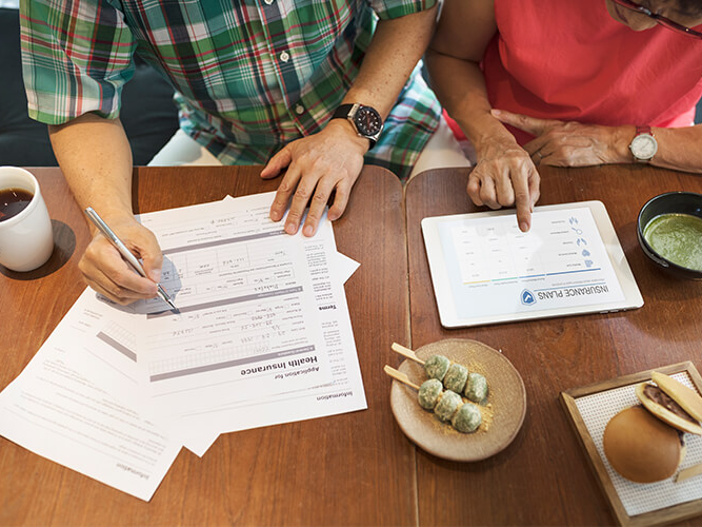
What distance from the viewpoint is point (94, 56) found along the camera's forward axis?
103 centimetres

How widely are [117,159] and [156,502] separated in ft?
2.17

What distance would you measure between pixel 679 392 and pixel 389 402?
398 millimetres

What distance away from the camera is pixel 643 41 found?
3.41 feet

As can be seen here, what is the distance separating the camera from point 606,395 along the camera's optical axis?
2.53 ft

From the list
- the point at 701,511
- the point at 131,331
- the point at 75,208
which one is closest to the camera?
the point at 701,511

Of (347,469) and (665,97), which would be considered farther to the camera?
(665,97)

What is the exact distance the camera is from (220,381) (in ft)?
2.70

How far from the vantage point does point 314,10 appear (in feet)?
3.60

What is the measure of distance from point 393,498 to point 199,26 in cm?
94

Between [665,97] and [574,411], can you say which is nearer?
[574,411]

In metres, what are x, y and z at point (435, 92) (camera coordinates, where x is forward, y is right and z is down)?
(1.35, 0.22, -0.44)

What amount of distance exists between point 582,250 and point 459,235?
0.72ft

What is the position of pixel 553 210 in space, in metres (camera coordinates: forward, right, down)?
(0.99, 0.38, -0.10)

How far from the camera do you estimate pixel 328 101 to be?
1.33 meters

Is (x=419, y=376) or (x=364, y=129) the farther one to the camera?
(x=364, y=129)

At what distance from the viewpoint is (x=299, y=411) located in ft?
2.59

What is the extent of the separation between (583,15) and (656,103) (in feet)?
0.90

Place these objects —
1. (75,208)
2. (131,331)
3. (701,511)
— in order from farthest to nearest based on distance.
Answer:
(75,208), (131,331), (701,511)

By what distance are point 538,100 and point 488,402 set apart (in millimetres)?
783

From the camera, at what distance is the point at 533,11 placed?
1.08m

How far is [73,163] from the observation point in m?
1.04

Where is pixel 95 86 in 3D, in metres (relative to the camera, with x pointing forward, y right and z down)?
(1.05, -0.50, -0.35)
